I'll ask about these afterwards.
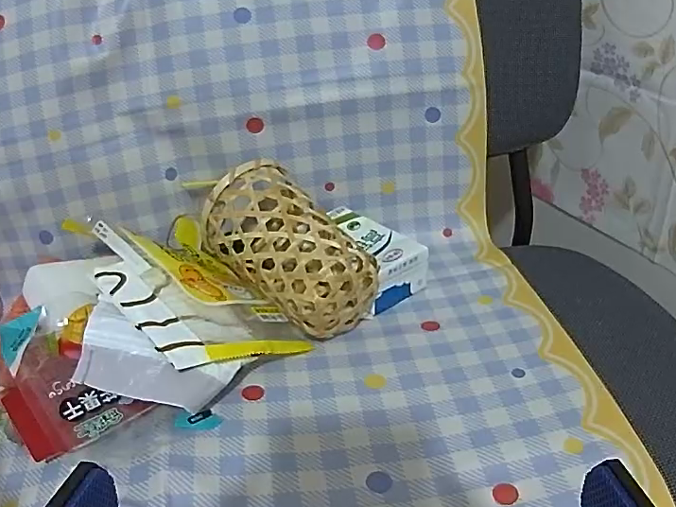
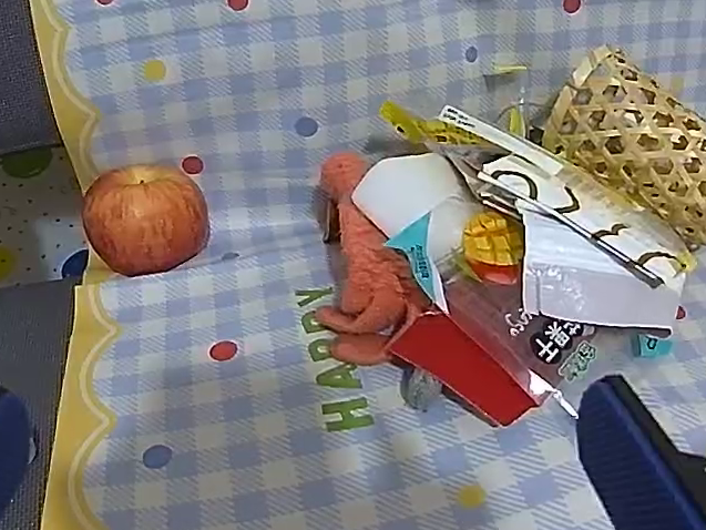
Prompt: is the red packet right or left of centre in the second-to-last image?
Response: left

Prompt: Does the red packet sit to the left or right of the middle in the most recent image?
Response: right

